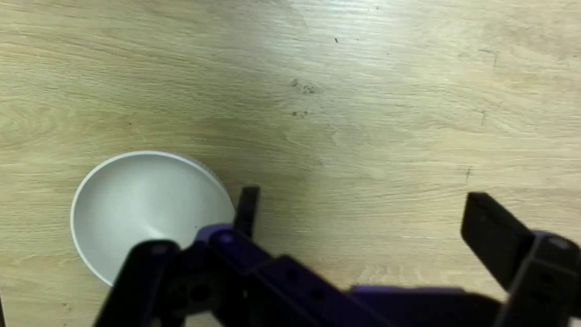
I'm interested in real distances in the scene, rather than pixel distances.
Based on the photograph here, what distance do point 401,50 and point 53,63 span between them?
1.123 feet

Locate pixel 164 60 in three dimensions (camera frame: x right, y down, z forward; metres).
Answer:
(-0.124, -0.101, 0.373)

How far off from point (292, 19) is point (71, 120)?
0.24 meters

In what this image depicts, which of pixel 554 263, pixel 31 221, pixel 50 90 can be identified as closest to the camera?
pixel 554 263

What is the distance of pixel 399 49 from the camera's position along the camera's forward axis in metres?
0.38

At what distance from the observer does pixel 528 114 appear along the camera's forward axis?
1.339 feet

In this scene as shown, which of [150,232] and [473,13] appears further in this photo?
[150,232]

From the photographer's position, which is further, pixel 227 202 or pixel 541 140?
pixel 541 140

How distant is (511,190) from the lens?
433 millimetres

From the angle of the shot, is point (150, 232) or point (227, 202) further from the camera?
point (150, 232)

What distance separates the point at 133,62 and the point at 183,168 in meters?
0.12

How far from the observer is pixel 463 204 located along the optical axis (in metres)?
0.43

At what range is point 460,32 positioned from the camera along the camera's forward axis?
14.97 inches

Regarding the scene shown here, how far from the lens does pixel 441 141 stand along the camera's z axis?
1.352 ft

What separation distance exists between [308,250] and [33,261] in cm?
31.5

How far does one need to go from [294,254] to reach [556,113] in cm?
32.1

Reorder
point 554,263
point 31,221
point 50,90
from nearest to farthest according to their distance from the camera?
point 554,263 < point 50,90 < point 31,221

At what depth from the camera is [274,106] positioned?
0.39 metres

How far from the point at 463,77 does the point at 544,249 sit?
32.0 centimetres

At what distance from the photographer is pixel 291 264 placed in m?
0.10

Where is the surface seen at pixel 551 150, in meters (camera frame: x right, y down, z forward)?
(0.285, -0.014, 0.421)

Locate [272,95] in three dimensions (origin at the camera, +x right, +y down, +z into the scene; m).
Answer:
(-0.019, -0.069, 0.388)

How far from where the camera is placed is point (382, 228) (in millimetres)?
439
